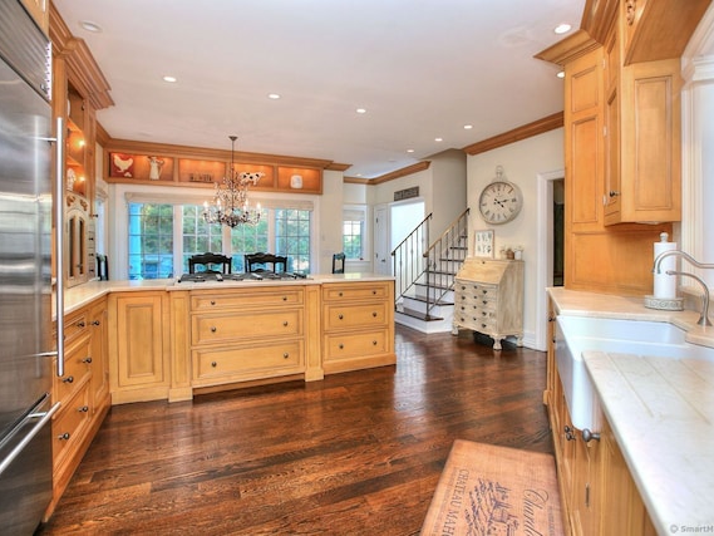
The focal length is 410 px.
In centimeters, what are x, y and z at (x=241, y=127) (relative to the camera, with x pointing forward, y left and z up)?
(497, 138, 169)

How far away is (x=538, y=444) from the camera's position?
2.40m

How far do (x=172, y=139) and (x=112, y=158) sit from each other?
0.90 m

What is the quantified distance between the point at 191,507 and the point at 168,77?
3.26 m

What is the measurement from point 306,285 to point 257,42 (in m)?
1.92

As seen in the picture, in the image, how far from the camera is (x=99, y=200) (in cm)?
548

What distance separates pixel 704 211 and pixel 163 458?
3.16 m

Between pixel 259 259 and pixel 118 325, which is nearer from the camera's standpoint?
pixel 118 325

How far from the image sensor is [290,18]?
8.45 ft

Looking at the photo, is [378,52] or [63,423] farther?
[378,52]

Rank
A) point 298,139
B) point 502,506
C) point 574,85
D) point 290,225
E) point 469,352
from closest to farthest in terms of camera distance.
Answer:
point 502,506 → point 574,85 → point 469,352 → point 298,139 → point 290,225

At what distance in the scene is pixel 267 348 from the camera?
11.6 feet

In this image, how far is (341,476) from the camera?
2.12 m

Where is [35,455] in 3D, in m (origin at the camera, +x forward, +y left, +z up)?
(1.51, 1.15, -0.67)

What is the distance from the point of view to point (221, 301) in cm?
336

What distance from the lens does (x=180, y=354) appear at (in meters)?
3.27

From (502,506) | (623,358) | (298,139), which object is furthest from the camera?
(298,139)

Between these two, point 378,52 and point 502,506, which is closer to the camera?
point 502,506

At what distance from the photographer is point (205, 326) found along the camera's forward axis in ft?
10.9

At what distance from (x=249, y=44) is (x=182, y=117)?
205 cm

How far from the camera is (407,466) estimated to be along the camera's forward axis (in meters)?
2.20

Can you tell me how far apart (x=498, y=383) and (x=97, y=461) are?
292cm

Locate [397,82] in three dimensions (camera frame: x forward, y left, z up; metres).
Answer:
(3.52, -0.35, 1.61)
